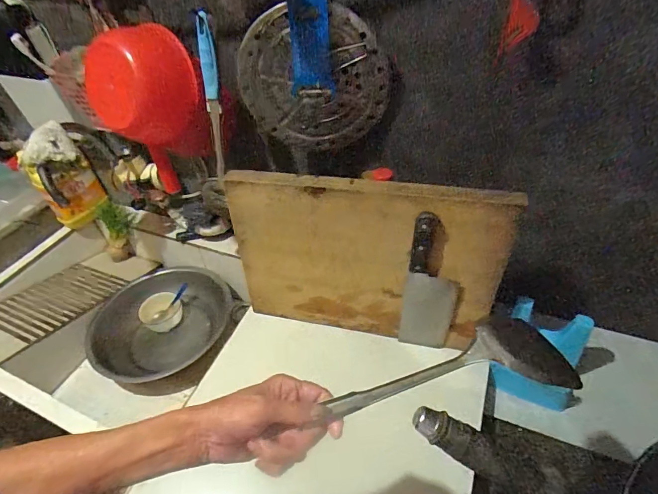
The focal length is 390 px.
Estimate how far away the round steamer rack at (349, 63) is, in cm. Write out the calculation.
Edge pixels: (236, 76), (391, 76)
True size ≈ 23.7 cm
Size in the image = 391 - 236 = 155 px
Distance from the camera = focal length * true size / size in the image = 390 * 23.7 / 155 = 59.6 cm
